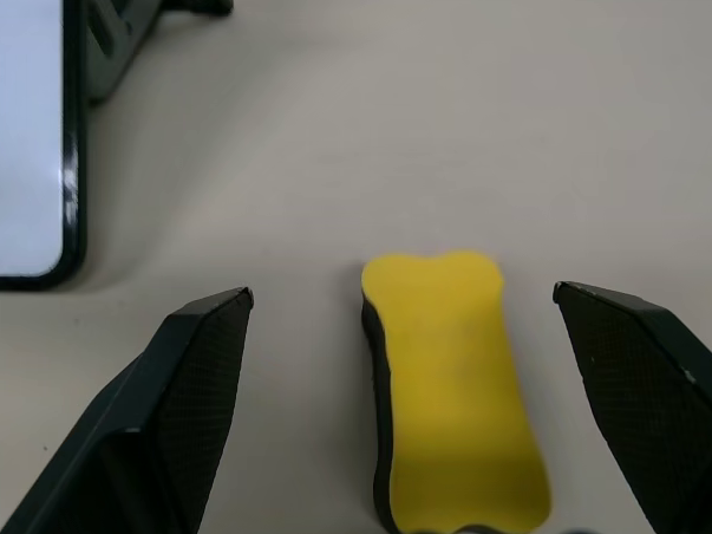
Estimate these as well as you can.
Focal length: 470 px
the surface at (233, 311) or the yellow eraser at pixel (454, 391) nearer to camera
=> the surface at (233, 311)
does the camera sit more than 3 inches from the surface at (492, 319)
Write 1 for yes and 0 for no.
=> 1
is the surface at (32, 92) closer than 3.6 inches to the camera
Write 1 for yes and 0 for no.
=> 0
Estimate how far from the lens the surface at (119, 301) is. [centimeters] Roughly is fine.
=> about 13 centimeters
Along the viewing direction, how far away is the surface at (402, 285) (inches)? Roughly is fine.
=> about 5 inches
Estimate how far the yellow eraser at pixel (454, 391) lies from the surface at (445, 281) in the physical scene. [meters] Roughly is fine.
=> about 0.03 meters
